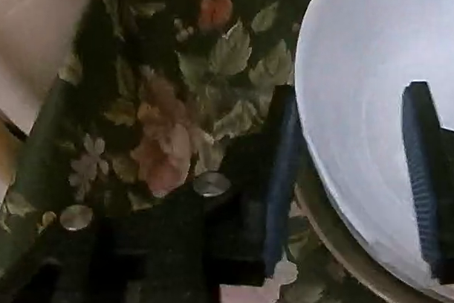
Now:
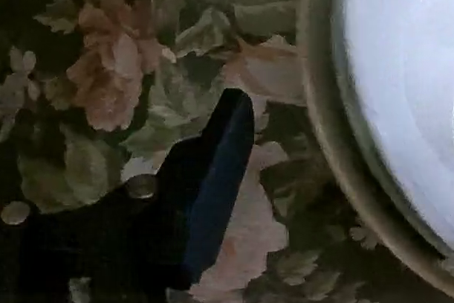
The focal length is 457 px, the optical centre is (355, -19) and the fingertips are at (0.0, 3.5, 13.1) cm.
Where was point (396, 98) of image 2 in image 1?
[361, 151]
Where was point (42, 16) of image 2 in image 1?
[108, 113]
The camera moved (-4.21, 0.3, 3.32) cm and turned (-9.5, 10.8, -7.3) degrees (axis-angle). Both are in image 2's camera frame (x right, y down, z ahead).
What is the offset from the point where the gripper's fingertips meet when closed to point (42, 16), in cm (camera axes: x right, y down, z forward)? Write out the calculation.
Same point in image 1: (108, 113)
Lens distortion: large, but it mostly cancels out here
Without the rotation = (108, 113) rotated by (9.5, -10.8, 7.3) degrees = (-20, 5)
Parallax in x = -20 - 42 = -62 px
Pixels from centre = -20 - 355 = -375 px
Depth = (focal length * move right - pixels from centre * move ahead) / parallax = (457 * (-4.21) - (-375) * 3.32) / (-62) = (-1923.97 - (-1245)) / (-62) = -678.97 / (-62) = 11.0 cm
Right of the camera ≈ -9.1 cm
Down from the camera ≈ 1.0 cm
From the fingertips = (right, down, depth) - fingertips = (-9.1, 1.0, 11.0) - (0.0, 3.5, 13.1) = (-9.1, -2.5, -2.1) cm
Would closing now pinch that exact spot? no
